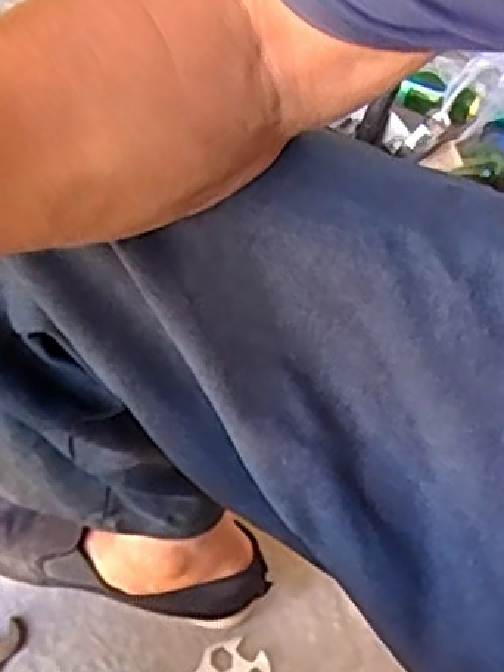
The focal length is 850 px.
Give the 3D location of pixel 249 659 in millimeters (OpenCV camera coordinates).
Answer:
(-4, 241, 699)

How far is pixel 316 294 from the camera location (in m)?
0.35

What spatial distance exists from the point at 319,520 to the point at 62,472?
235 millimetres

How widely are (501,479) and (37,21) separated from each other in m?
0.26

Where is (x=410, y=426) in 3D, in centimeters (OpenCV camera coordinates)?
(6.4, 3.6, 37.0)

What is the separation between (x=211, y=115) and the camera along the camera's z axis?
0.951 feet

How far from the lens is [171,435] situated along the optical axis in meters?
0.38

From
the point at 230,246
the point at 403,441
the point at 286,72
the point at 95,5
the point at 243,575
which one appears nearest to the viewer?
the point at 95,5

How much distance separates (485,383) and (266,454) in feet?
0.30

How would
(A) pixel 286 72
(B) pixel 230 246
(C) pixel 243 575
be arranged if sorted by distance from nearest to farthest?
(A) pixel 286 72 < (B) pixel 230 246 < (C) pixel 243 575

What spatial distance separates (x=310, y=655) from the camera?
70.4 cm

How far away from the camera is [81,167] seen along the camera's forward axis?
26.6 cm

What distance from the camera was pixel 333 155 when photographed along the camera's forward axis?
35.2cm

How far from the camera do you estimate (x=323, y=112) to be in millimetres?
323

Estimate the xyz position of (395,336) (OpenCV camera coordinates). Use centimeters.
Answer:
(5.7, -0.1, 35.3)

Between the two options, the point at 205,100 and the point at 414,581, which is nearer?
the point at 205,100

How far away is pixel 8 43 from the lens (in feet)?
0.83

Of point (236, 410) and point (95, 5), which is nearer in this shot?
point (95, 5)

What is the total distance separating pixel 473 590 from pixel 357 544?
52 mm

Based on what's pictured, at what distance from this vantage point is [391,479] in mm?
381

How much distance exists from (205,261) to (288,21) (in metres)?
0.10

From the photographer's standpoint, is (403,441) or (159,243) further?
(403,441)

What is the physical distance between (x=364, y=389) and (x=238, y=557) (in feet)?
1.08
